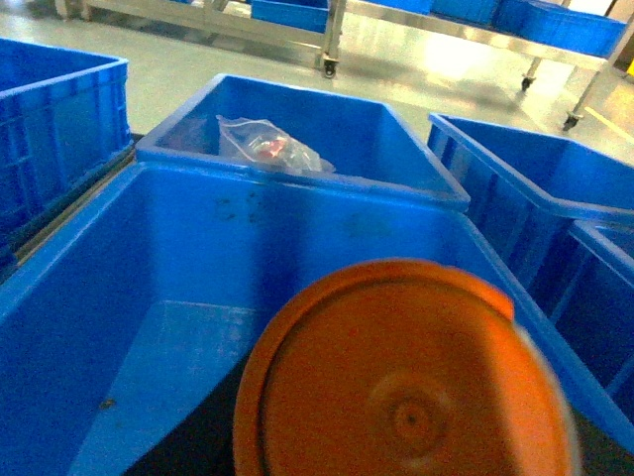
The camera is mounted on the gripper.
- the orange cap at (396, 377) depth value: 6.9 cm
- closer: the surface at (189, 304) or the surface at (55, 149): the surface at (189, 304)
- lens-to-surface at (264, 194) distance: 37.9 cm
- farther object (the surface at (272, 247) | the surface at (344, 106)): the surface at (344, 106)
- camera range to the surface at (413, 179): 57.8 cm
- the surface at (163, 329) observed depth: 39.8 cm
